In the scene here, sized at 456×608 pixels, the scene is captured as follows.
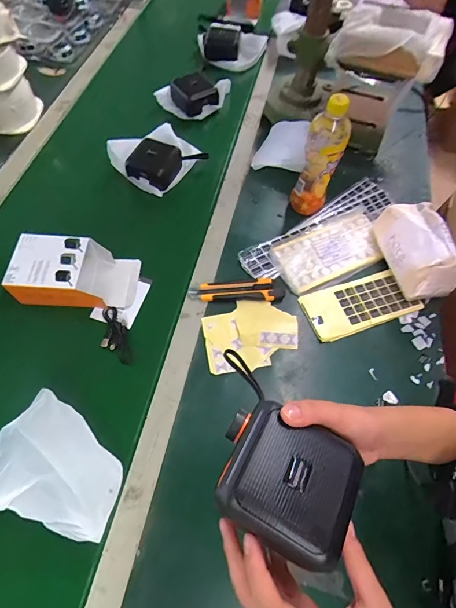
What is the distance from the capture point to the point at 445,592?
1.378 ft

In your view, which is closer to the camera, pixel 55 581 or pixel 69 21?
pixel 55 581

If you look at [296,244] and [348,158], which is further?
[348,158]

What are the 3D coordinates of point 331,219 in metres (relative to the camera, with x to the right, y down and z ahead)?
(0.202, -0.165, 0.678)

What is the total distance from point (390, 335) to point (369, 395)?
0.360 ft

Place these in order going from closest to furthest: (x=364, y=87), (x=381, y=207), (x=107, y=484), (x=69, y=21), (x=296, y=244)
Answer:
(x=107, y=484)
(x=296, y=244)
(x=381, y=207)
(x=364, y=87)
(x=69, y=21)

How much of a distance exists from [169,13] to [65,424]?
1500mm

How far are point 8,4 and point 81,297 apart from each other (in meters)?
0.93

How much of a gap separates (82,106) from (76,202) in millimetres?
544

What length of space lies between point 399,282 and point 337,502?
464 mm

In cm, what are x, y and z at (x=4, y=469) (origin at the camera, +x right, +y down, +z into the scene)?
(-26.2, 19.4, 40.9)

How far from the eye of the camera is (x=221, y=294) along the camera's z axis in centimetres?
58.7

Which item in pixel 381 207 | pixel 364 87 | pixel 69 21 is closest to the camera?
pixel 381 207

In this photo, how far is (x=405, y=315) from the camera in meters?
0.59

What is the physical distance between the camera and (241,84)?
897mm

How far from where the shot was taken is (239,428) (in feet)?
0.92

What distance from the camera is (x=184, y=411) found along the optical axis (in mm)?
511

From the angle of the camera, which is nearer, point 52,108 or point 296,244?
point 296,244

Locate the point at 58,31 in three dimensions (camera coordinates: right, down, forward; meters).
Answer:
(-0.432, -0.692, 0.887)

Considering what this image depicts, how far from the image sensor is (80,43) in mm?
909

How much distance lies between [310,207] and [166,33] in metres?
0.92

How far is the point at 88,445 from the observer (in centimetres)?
44.8

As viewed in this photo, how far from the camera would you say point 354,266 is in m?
0.63
